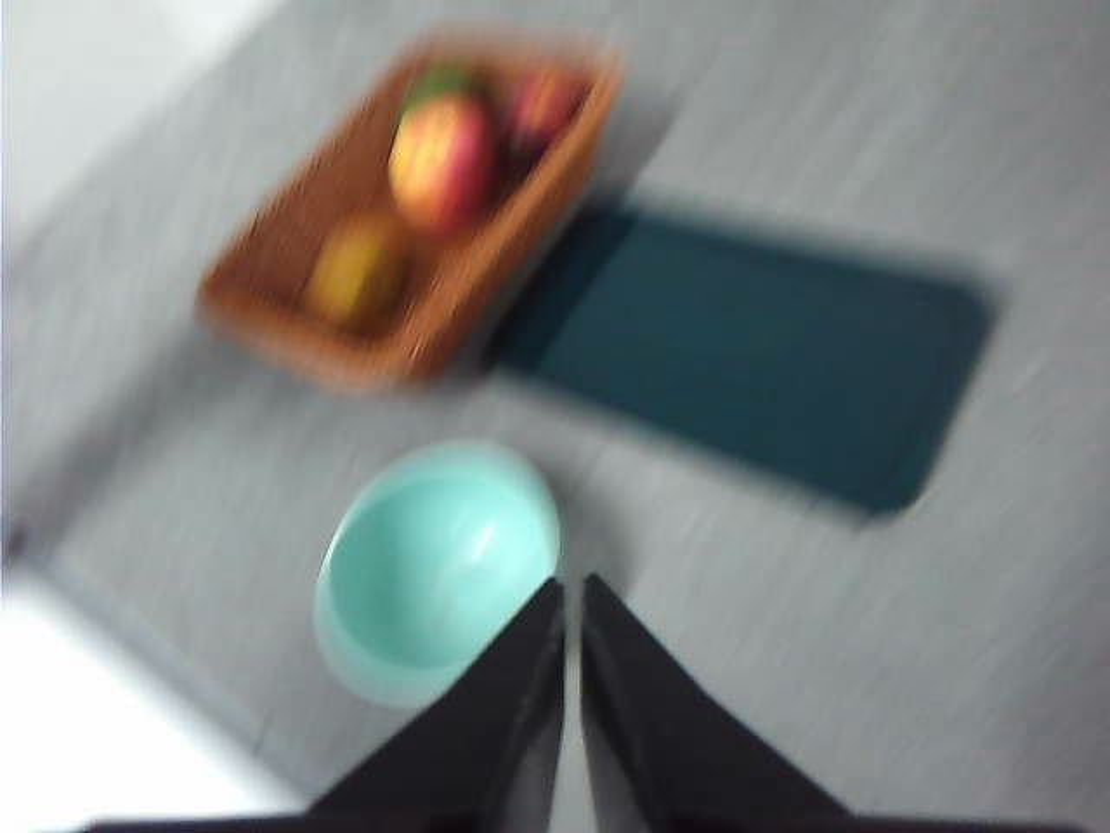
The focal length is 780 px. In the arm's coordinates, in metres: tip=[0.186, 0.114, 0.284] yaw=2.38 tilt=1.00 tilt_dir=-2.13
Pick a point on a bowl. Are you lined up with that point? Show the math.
Bowl: at (444, 545)
Spot straight below the gripper: (755, 821)
Offset right in the image ≈ -0.148 m
Offset up in the image ≈ 0.137 m
Image right, in the arm's axes = (cos(yaw), sin(yaw)) = (cos(2.38), sin(2.38)) = (-0.724, 0.690)
Image up, in the arm's axes = (-sin(yaw), cos(yaw)) = (-0.690, -0.724)
Move = offset right × image right + offset up × image up = -0.148 × (-0.724, 0.690) + 0.137 × (-0.690, -0.724) = (0.013, -0.201) m
New position = tip + move = (0.186, 0.114) + (0.013, -0.201) = (0.199, -0.087) m
Distance to move = √(0.013² + (-0.201)²) = 0.201 m
Lined up (within 0.02 m)? 0.201 ≥ 0.02, so no
